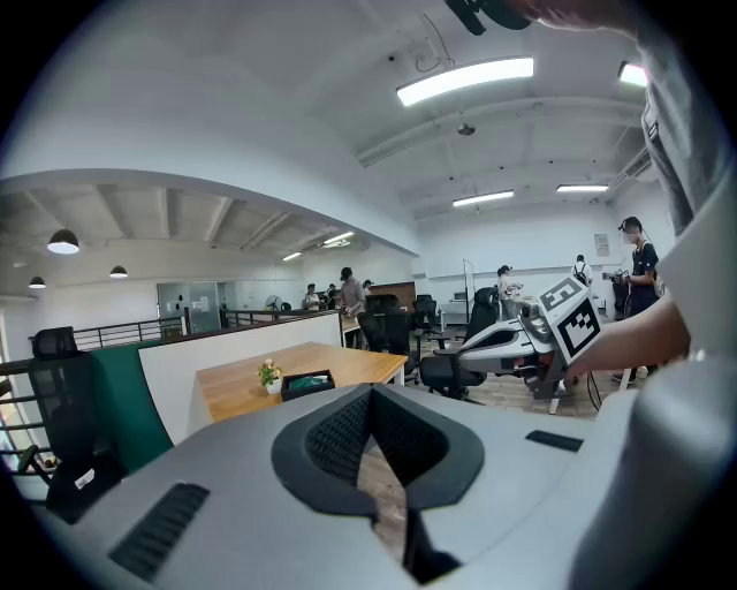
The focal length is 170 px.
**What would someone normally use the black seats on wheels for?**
They are office chairs, normally used for sitting at a desk while working.

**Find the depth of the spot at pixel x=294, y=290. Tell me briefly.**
It's roughly 21.6 ft from the lens.

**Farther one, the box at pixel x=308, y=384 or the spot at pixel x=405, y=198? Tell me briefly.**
The more distant is the spot at pixel x=405, y=198.

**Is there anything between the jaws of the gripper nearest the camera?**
No, its black jaws are not holding anything; only the floor shows through the gap.

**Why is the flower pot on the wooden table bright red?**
The flower pot is actually white, not bright red.

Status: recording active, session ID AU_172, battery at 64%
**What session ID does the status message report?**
AU_172

